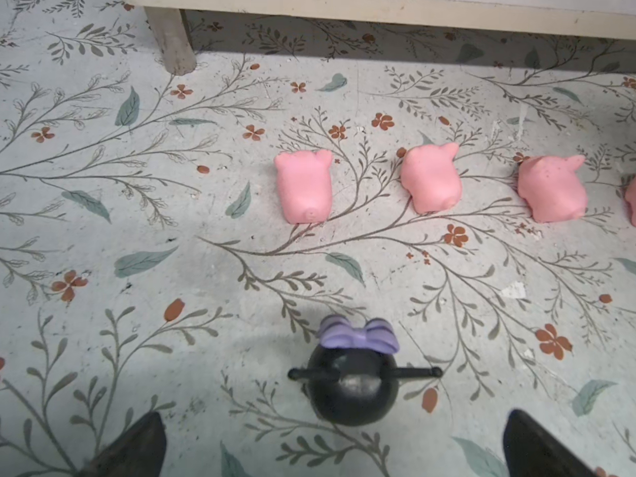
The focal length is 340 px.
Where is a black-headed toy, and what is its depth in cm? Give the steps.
Pixel: (352, 389)
Edges: (320, 416), (394, 334)
Size in pixels = √((394 − 320)² + (416 − 334)²) = 110 px
Real size ≈ 3.9 cm
Depth = focal length × real size / size in pixels = 340 × 3.9 / 110 = 12.1 cm
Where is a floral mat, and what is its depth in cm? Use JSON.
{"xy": [4, 247], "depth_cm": 17.8}
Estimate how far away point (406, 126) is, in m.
0.25
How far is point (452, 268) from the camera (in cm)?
20.1
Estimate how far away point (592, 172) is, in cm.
25.0
